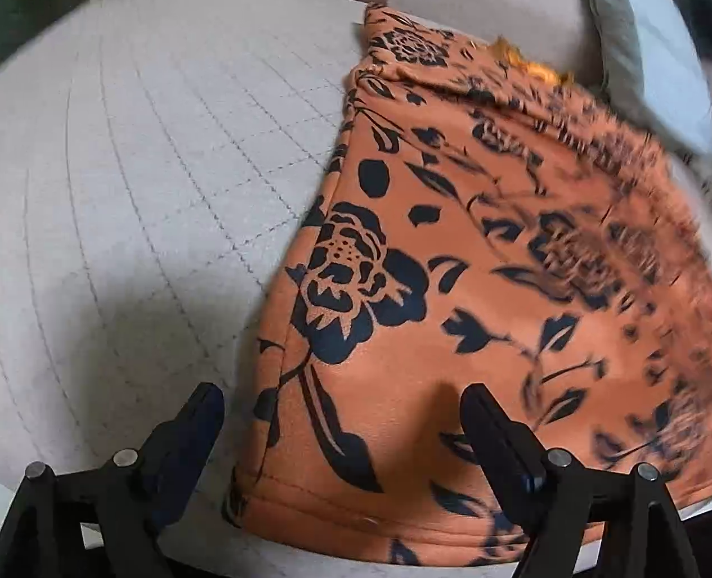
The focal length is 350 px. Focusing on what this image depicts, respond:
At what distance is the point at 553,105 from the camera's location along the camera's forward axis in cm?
30.9

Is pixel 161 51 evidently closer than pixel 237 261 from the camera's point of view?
No

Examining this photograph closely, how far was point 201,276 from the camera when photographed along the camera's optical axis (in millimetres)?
142

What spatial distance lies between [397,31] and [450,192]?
0.792ft

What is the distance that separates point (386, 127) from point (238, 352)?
0.533 ft

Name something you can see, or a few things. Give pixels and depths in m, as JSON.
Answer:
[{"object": "quilted beige cushion", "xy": [115, 177], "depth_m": 0.159}]

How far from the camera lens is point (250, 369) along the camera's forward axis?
12.8cm

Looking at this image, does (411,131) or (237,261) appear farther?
(411,131)

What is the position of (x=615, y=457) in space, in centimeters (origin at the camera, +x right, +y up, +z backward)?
(12.9, -8.2, -12.0)

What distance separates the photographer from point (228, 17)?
309 millimetres

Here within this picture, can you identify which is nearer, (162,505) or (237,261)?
(162,505)

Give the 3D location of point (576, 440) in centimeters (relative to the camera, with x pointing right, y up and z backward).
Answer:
(10.2, -6.9, -12.5)

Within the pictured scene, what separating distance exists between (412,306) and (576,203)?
0.597 ft

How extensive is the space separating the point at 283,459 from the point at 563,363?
0.14 metres

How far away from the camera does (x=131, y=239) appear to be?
0.14 m

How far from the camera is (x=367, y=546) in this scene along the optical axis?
0.10 metres

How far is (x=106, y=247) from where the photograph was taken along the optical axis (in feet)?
0.45

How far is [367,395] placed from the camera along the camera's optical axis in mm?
122
